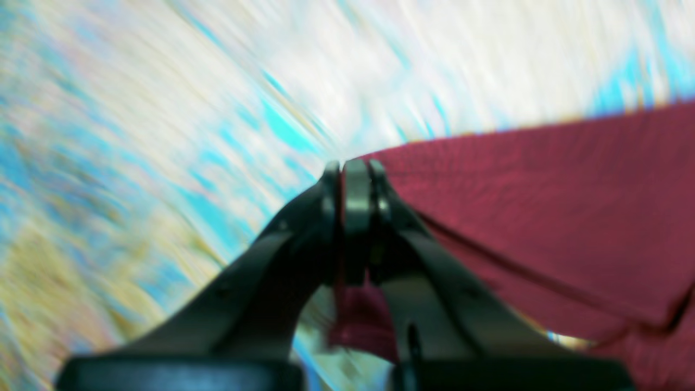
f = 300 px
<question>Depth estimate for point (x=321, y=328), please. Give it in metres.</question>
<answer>0.176 metres</answer>
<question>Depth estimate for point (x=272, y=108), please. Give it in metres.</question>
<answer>0.209 metres</answer>
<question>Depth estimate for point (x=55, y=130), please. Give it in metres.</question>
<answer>0.250 metres</answer>
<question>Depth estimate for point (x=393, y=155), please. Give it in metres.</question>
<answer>0.182 metres</answer>
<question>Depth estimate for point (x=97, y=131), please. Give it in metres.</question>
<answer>0.240 metres</answer>
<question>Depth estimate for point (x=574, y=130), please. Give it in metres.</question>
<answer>0.161 metres</answer>
